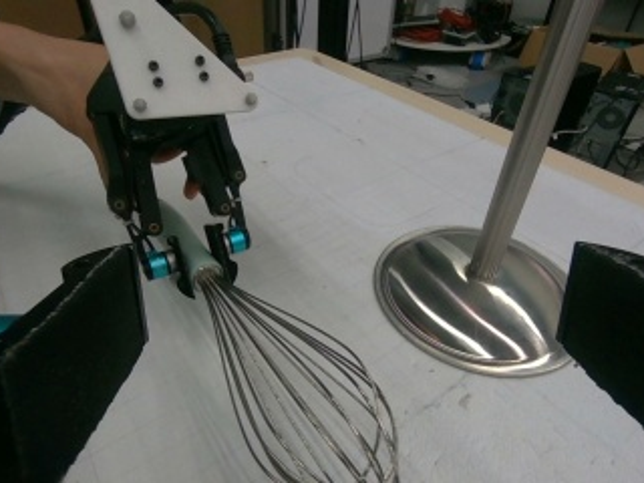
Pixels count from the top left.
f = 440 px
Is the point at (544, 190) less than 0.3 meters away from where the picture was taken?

no

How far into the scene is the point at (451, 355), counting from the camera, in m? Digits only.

0.271

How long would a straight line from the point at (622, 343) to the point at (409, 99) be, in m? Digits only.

0.585

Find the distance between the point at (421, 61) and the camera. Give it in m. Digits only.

2.872

